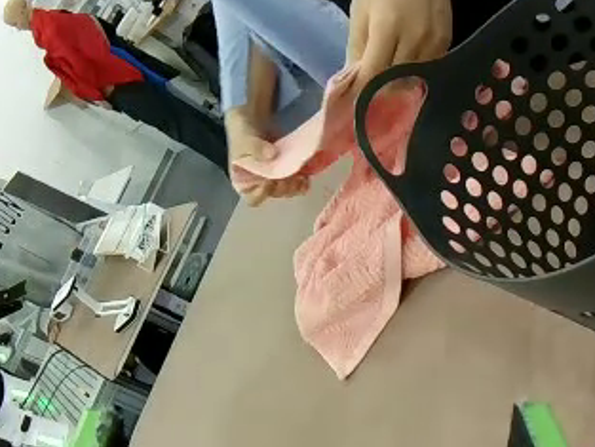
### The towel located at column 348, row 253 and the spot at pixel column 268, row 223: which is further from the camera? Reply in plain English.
As for the towel located at column 348, row 253 and the spot at pixel column 268, row 223, the farther away is the spot at pixel column 268, row 223.

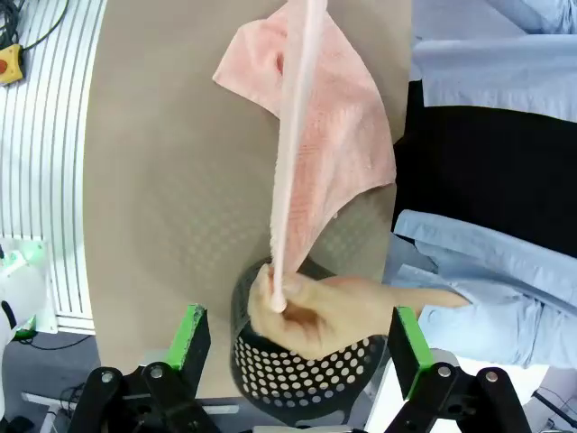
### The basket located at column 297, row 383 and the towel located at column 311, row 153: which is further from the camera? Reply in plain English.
As for the basket located at column 297, row 383 and the towel located at column 311, row 153, the farther away is the basket.

